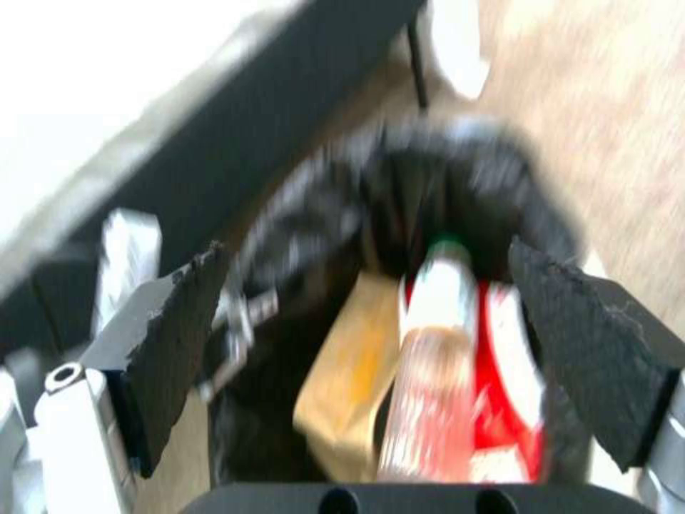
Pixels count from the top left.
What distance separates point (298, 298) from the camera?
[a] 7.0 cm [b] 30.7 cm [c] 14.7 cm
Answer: b
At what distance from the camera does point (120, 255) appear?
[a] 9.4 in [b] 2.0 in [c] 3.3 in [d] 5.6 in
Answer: a
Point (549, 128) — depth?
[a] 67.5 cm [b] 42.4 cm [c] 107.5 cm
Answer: a
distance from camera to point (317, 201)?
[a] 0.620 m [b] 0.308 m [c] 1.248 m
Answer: b
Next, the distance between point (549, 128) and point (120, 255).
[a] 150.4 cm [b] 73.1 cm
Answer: b
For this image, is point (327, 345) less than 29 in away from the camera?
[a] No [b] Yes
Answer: b
